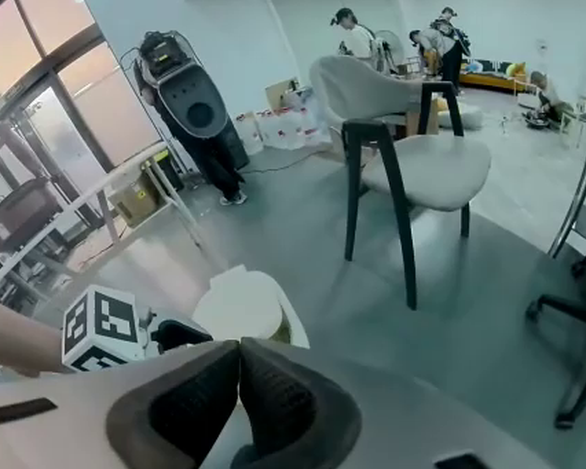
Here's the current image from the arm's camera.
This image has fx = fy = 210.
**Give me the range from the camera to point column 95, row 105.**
1.82 metres

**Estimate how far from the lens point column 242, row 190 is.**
1.88 metres

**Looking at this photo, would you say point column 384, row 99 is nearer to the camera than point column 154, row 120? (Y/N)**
Y

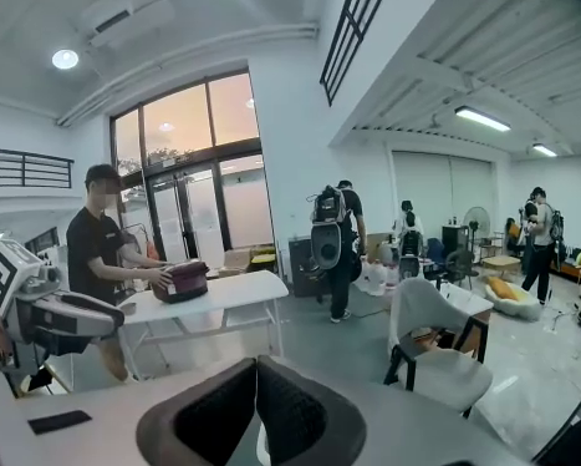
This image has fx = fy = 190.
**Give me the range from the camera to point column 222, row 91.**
3.44 metres

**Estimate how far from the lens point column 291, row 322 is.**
1.98 metres

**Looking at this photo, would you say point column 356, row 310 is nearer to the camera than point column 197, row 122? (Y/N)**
Y

